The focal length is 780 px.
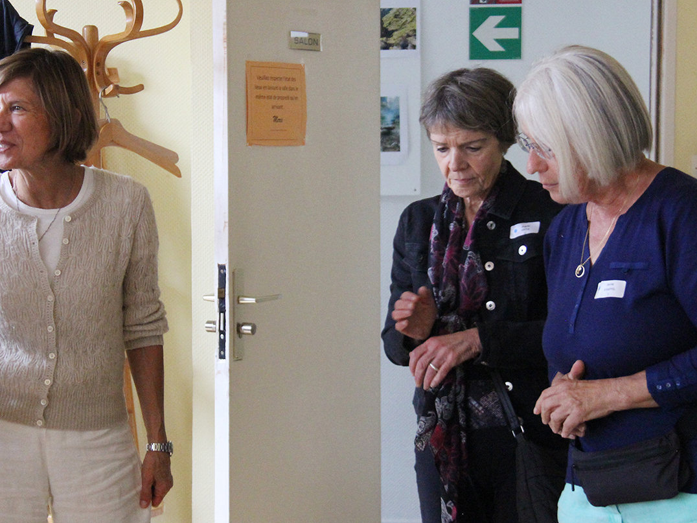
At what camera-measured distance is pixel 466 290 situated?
1807mm

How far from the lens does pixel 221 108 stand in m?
1.77

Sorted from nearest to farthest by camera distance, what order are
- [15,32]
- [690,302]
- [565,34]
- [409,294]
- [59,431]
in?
[690,302] < [59,431] < [409,294] < [15,32] < [565,34]

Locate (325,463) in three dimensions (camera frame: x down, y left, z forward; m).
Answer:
(0.55, 0.06, 2.16)

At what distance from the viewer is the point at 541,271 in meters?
1.77

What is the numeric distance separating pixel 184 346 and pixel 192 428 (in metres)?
0.32

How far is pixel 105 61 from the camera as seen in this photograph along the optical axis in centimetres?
280

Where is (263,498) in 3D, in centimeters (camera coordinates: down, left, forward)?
(59, 21, 194)

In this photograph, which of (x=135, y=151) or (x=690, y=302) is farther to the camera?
(x=135, y=151)

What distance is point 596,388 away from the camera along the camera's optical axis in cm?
130

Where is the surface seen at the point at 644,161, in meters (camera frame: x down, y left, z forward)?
(-0.17, -0.51, 1.37)

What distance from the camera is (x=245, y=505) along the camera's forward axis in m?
1.88

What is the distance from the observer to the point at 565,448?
172 cm

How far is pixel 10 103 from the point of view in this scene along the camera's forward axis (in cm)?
151

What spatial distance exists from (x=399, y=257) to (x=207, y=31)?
1.17 meters

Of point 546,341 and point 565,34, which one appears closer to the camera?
point 546,341

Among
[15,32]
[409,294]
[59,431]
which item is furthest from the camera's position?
[15,32]

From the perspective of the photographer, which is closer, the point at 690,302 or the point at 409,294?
the point at 690,302

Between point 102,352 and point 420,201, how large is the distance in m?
0.85

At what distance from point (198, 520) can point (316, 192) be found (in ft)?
4.47

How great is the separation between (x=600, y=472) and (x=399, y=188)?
2042 millimetres

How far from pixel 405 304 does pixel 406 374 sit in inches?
62.0

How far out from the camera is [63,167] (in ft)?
5.18
